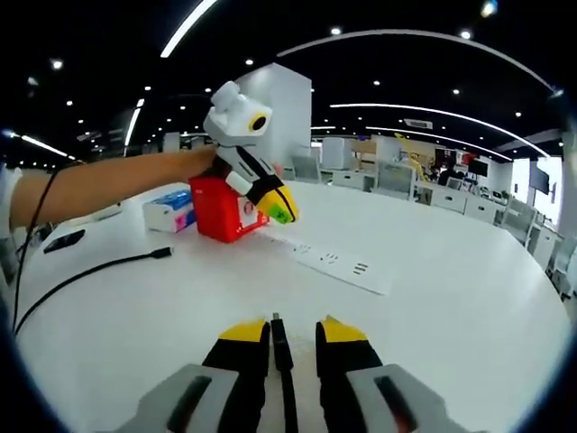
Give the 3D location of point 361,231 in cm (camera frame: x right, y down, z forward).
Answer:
(12.9, 0.7, 32.7)

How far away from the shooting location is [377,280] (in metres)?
0.191

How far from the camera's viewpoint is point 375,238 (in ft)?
0.985

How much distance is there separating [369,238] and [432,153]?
5.532m

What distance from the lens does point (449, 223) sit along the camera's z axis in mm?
393

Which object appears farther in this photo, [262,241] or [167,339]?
[262,241]

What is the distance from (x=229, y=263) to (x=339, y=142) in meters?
2.161

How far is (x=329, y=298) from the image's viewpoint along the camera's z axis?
17.0 cm

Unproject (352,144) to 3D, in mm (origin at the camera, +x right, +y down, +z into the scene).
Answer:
(882, -1165, 2403)

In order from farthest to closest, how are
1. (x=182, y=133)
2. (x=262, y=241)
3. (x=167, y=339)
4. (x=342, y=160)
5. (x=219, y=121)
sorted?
1. (x=182, y=133)
2. (x=342, y=160)
3. (x=262, y=241)
4. (x=219, y=121)
5. (x=167, y=339)

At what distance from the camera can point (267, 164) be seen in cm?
26.1

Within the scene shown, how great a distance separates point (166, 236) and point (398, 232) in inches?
17.09

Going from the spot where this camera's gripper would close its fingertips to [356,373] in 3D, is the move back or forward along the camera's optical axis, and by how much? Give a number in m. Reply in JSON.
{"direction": "back", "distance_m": 0.077}

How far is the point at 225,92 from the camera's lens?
17.9 centimetres

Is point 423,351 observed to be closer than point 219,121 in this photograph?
Yes

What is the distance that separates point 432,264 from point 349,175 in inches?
73.74

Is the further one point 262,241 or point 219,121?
point 262,241

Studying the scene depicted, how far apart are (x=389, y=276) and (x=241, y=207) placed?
0.224m

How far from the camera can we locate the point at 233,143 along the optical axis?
219 mm

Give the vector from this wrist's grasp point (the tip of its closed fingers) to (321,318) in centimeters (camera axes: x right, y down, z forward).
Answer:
(1.5, 2.1, 1.8)

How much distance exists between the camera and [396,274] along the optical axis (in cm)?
20.0

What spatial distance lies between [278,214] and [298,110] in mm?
3423

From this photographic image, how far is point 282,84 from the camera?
2.505 m

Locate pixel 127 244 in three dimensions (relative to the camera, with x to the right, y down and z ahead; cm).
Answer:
(-29.0, 3.1, 24.7)

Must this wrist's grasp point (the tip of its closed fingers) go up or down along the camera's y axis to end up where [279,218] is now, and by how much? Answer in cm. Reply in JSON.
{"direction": "up", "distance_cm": 6.6}

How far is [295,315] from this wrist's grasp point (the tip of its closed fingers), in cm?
2.9

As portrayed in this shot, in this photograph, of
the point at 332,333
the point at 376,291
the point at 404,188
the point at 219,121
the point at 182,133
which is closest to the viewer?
the point at 332,333
